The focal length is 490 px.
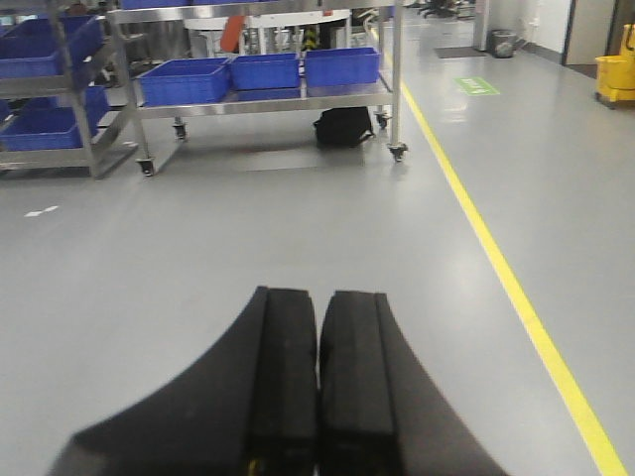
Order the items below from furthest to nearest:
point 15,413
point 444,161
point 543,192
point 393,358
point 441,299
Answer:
point 444,161, point 543,192, point 441,299, point 15,413, point 393,358

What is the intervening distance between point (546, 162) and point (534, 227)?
2.650 ft

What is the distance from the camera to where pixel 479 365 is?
4.411ft

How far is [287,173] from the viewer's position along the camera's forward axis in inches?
106.64

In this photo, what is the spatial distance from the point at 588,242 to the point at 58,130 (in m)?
2.81

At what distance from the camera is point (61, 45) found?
2.45 metres

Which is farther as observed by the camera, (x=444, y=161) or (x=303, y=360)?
(x=444, y=161)

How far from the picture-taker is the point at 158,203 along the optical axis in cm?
241.0

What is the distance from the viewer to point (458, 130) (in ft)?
10.64

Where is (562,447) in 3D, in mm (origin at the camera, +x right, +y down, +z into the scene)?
(560, 516, 1107)

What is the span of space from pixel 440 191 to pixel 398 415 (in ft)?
7.85

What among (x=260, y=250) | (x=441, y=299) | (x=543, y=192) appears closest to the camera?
(x=441, y=299)

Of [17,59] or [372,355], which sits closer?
[372,355]

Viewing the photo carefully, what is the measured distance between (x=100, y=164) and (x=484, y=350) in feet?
8.09

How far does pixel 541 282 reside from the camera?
66.31 inches

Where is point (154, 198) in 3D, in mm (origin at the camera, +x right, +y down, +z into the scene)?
(-786, -89, 2478)

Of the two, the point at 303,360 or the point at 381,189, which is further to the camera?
the point at 381,189

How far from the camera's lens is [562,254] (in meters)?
1.83

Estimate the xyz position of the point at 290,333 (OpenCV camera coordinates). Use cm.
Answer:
(-0.4, 2.5, 10.6)

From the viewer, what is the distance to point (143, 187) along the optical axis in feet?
8.58

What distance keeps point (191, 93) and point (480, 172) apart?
62.62 inches

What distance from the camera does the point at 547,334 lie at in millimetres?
1445

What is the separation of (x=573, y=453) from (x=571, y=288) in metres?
0.69
